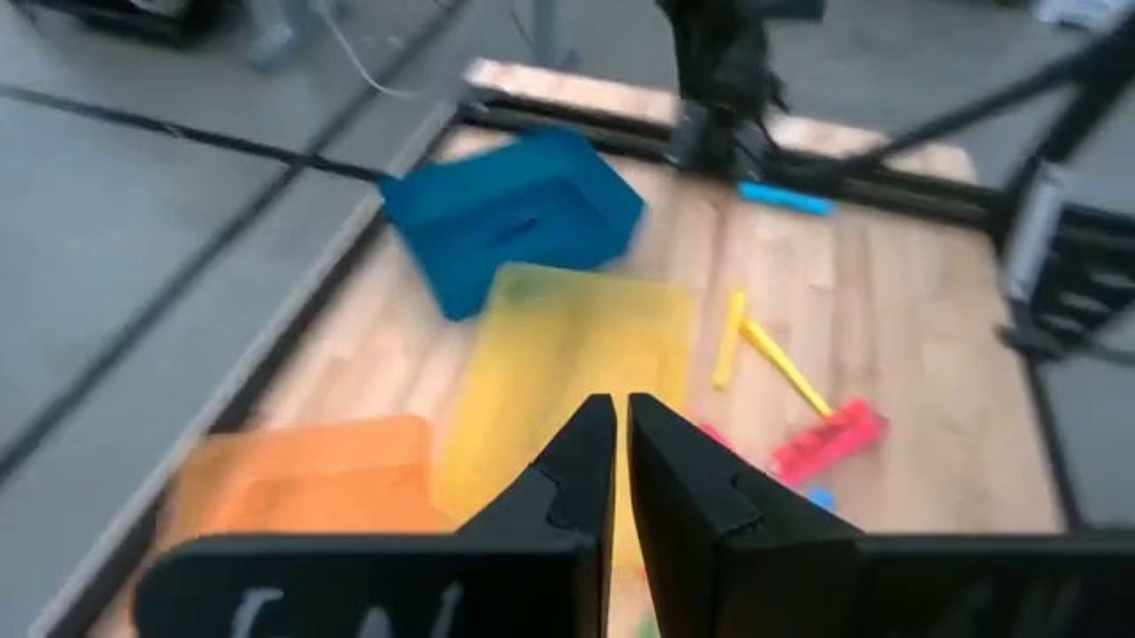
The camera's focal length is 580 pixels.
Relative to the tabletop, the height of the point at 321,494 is 0 mm.
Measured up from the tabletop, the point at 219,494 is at 27 mm.
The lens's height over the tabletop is 484 mm.
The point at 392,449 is 18 mm above the tabletop.
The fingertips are 385 mm off the tabletop.
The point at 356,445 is 32 mm above the tabletop.
